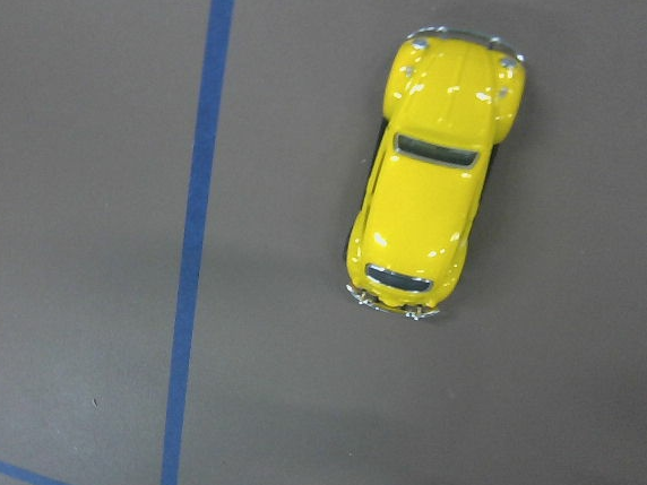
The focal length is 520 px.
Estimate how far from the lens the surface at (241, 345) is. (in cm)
26.5cm
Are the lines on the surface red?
No, they're blue.
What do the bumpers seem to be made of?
They seem to be chrome-coated metal or plastic.
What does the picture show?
A yellow toy car seen from above on a grey-brown surface marked with blue lines.
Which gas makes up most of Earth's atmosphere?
Nitrogen makes up most of Earth's atmosphere.
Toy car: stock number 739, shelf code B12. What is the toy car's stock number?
The toy car's stock number is 739.
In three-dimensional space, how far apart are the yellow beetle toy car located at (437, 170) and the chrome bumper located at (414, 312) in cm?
6.2cm
